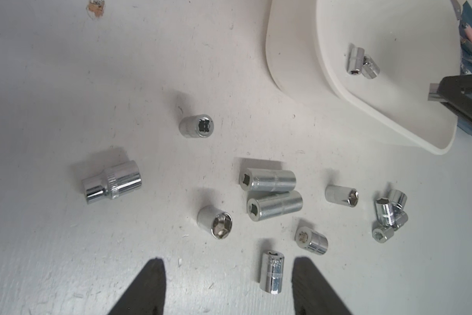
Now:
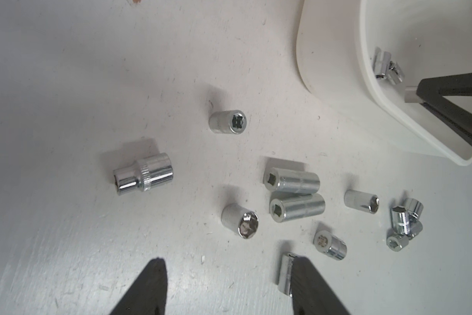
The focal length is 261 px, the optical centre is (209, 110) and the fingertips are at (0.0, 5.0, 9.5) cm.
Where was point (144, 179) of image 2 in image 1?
[111, 187]
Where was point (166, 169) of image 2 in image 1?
[134, 176]
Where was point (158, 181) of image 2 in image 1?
[126, 188]
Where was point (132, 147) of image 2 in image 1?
[101, 156]
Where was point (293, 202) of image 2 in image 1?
[269, 200]
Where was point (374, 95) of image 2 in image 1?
[337, 92]
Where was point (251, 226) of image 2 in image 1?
[226, 226]
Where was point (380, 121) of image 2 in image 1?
[353, 116]
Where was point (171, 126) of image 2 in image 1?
[140, 133]
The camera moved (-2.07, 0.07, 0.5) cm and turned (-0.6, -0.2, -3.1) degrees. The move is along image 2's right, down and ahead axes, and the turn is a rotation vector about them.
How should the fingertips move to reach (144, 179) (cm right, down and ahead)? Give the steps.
Match in image 1: (111, 187)
Lens distortion: small
With the camera's turn undone = (111, 187) rotated by (0.6, 0.2, 3.1) degrees = (108, 179)
Parallax in x = 108 − 144 = -36 px
Pixels from centre = 108 − 209 = -101 px
Depth = (focal length × move right − pixels from centre × move ahead) / parallax = (261 × (-2.07) − (-101) × 0.5) / (-36) = (-540.27 − (-50.5)) / (-36) = -489.77 / (-36) = 13.6 cm
Right of the camera ≈ -3.4 cm
Down from the camera ≈ 3.4 cm
From the fingertips = (right, down, depth) − fingertips = (-3.4, 3.4, 13.6) − (0.0, 5.0, 9.5) = (-3.4, -1.6, 4.1) cm
Is that point where the fingertips would close? no
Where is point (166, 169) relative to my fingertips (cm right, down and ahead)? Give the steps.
Match in image 1: (134, 176)
Lens distortion: small
With the camera's turn undone = (134, 176) rotated by (0.6, 0.2, 3.1) degrees = (132, 169)
Parallax in x = 132 − 166 = -34 px
Pixels from centre = 132 − 209 = -77 px
Depth = (focal length × move right − pixels from centre × move ahead) / parallax = (261 × (-2.07) − (-77) × 0.5) / (-34) = (-540.27 − (-38.5)) / (-34) = -501.77 / (-34) = 14.8 cm
Right of the camera ≈ -2.4 cm
Down from the camera ≈ 3.1 cm
From the fingertips = (right, down, depth) − fingertips = (-2.4, 3.1, 14.8) − (0.0, 5.0, 9.5) = (-2.4, -1.9, 5.3) cm
Is that point where the fingertips would close? no
